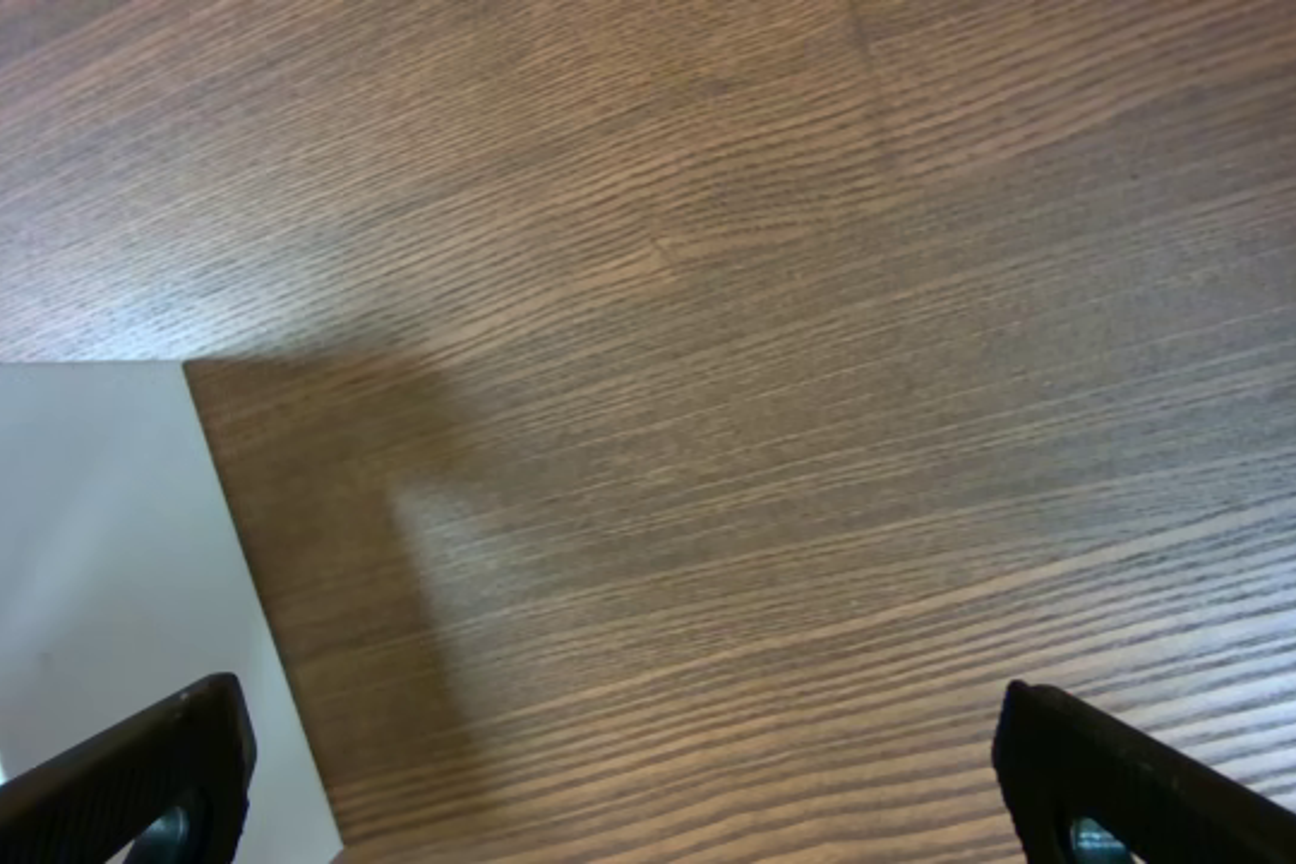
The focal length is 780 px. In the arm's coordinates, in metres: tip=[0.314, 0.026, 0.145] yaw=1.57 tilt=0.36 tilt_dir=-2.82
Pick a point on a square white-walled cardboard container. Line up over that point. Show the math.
Square white-walled cardboard container: at (51, 471)
Going straight down, the gripper lands at: (704, 496)
Error right in the image: about -0.173 m
Error up in the image: about 0.012 m
Image right, in the arm's axes = (cos(yaw), sin(yaw)) = (cos(1.57), sin(1.57)) = (0.001, 1.000)
Image up, in the arm's axes = (-sin(yaw), cos(yaw)) = (-1.000, 0.001)
Move = error right * image right + error up * image up = -0.173 * (0.001, 1.000) + 0.012 * (-1.000, 0.001) = (-0.012, -0.173) m
New position = tip + move = (0.314, 0.026) + (-0.012, -0.173) = (0.302, -0.147) m
Distance to move = sqrt((-0.012)^2 + (-0.173)^2) = 0.173 m
Lined up before moving (within 0.02 m)? 0.173 >= 0.02, so no
